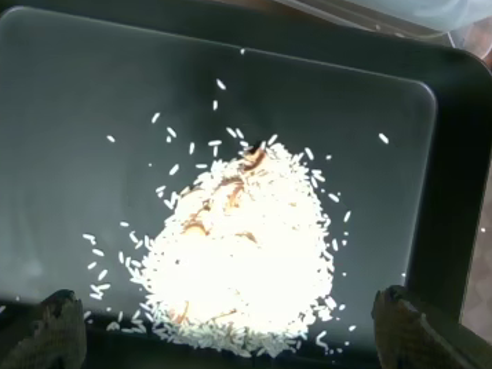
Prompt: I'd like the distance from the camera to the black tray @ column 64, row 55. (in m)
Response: 0.240 m

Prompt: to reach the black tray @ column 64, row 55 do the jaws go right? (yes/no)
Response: No

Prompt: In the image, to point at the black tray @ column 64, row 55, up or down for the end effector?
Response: Up

